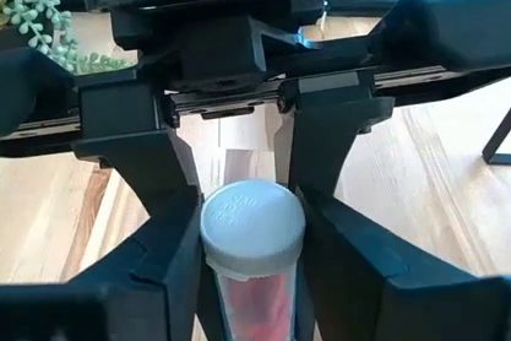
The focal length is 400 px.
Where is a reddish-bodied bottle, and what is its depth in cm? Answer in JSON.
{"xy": [250, 243], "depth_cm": 8.8}
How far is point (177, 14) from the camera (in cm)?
10.2
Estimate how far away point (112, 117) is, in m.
0.108
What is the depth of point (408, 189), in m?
0.293
